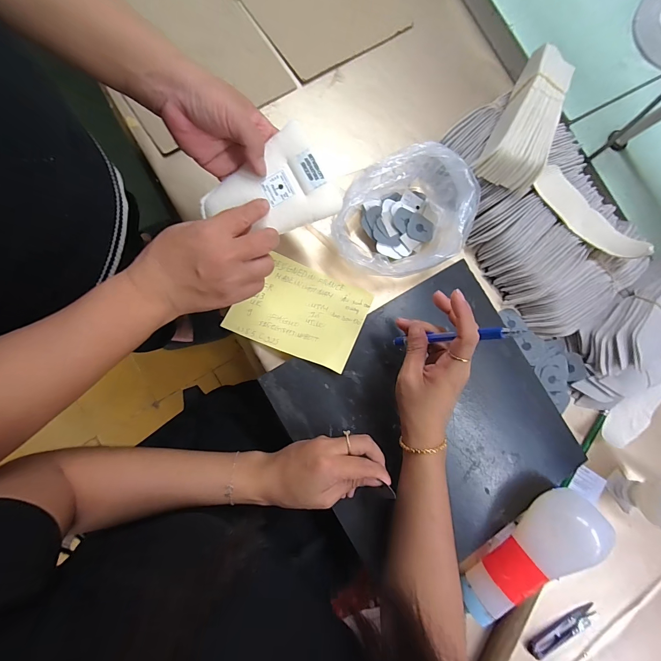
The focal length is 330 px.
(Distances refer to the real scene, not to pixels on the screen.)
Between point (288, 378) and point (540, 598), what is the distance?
39.7 centimetres

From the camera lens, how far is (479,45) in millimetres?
483

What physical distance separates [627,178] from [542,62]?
0.218m

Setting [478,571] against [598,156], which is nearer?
[478,571]

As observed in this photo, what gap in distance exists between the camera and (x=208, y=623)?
6.62 inches

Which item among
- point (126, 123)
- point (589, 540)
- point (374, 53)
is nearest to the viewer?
point (589, 540)

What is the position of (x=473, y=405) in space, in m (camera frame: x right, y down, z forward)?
(0.175, 0.091, 0.405)

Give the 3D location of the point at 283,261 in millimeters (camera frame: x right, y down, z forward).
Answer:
(-61, -88, 417)

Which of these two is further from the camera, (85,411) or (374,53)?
(85,411)

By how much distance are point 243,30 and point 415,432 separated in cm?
56.0

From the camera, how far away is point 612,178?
0.467 meters

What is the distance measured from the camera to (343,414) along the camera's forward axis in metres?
0.384

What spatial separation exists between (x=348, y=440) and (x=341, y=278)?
0.204 m

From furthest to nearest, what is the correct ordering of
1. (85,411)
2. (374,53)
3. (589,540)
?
(85,411) → (374,53) → (589,540)

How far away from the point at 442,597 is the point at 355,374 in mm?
227

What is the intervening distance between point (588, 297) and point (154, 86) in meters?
0.522

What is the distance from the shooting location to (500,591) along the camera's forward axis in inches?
14.20

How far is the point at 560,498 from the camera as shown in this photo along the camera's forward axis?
1.232ft

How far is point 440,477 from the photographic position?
1.084 ft

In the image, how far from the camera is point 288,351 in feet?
1.273

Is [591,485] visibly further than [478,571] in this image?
Yes

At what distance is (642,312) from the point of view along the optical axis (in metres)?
0.405

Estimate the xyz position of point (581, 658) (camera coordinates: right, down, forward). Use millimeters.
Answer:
(309, 404, 409)
